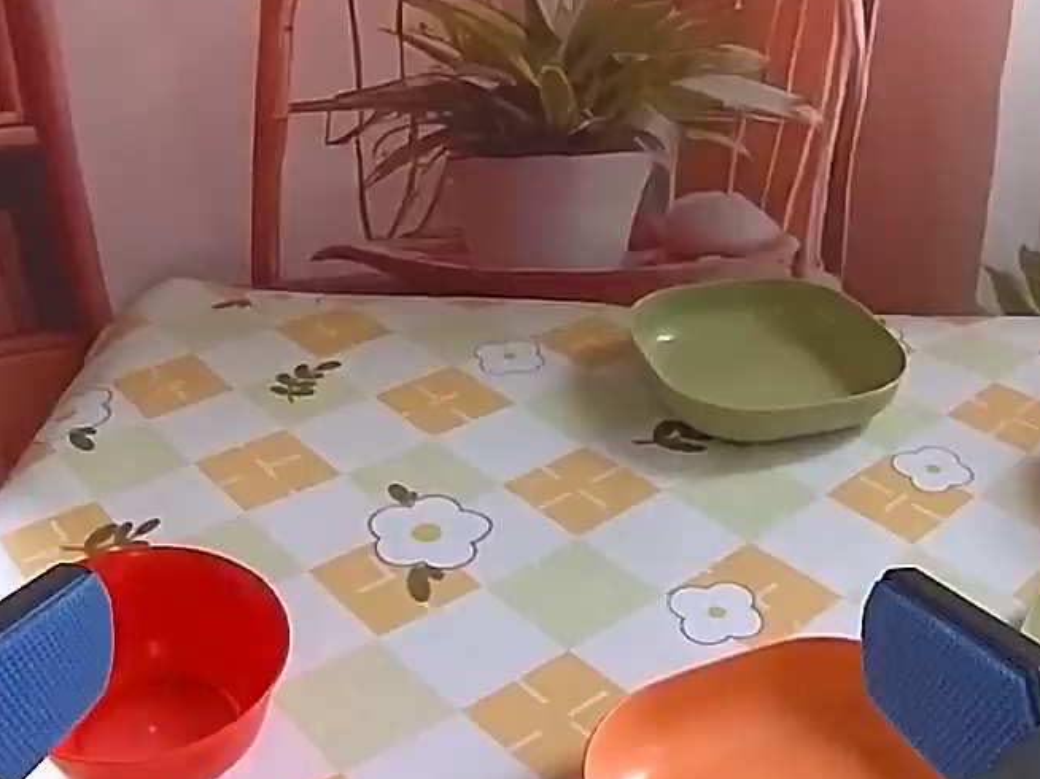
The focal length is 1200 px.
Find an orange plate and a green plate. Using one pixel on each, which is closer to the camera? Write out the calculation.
Orange plate: pixel (746, 775), depth ≈ 41.3 cm
Green plate: pixel (764, 358), depth ≈ 70.1 cm
Compare the depths: 41.3 < 70.1
Closer: orange plate
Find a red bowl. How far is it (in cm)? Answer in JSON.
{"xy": [199, 623], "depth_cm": 46.1}
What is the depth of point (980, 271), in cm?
86.8
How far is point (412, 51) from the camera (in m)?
0.769
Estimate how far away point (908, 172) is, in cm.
83.6
